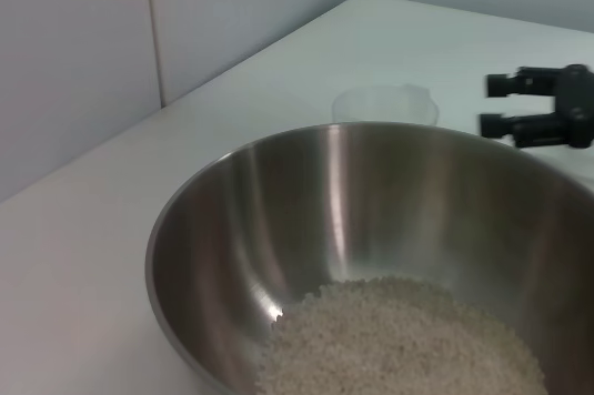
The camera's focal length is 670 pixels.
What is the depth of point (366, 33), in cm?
77.2
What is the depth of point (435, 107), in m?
0.613
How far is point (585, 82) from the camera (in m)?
0.461
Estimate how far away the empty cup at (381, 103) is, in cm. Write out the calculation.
True span ≈ 9.5 cm
Opposite edges: (333, 102), (435, 105)
Apparent span = √((435 − 333)² + (105 − 102)²) = 102 px
Distance = focal length × true span ÷ apparent span = 670 × 9.5 ÷ 102 = 62.4 cm
